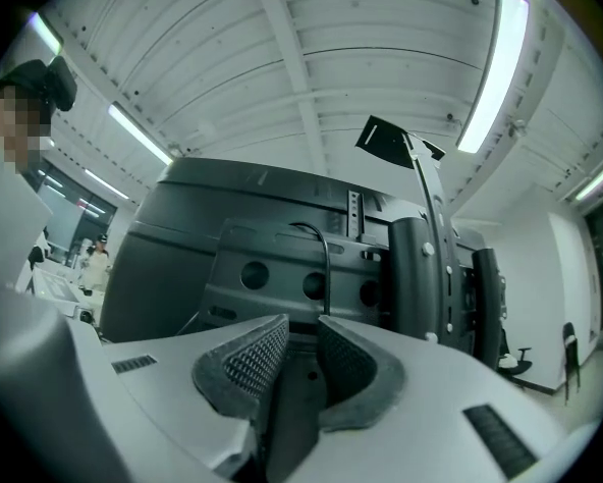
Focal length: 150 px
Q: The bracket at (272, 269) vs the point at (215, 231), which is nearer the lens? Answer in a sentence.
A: It looks like the bracket at (272, 269) is nearer.
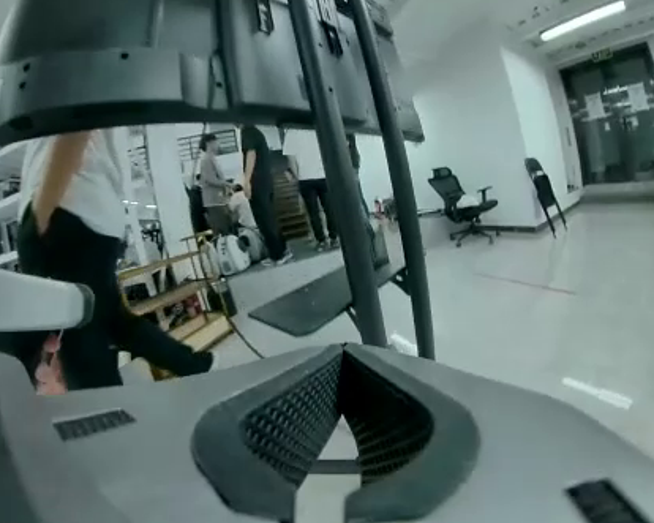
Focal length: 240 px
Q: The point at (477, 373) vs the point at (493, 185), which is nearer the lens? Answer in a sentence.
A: It looks like the point at (477, 373) is nearer.
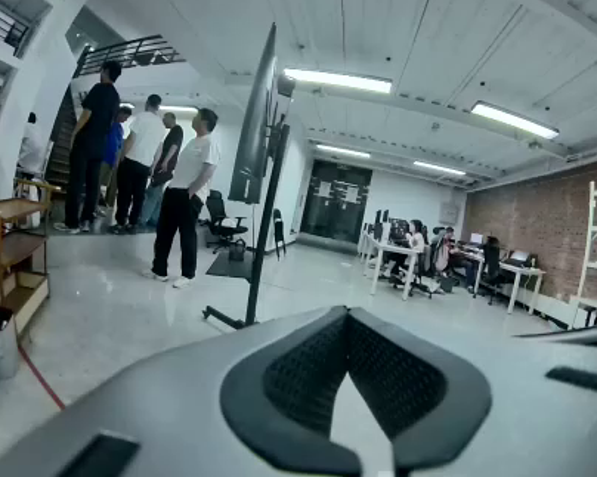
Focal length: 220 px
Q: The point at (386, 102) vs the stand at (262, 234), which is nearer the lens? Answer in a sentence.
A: It looks like the stand at (262, 234) is nearer.
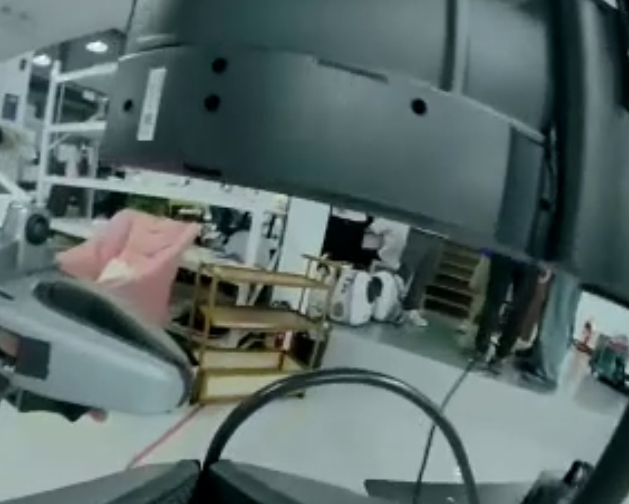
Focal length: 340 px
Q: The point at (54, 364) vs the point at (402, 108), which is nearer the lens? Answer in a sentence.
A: It looks like the point at (54, 364) is nearer.
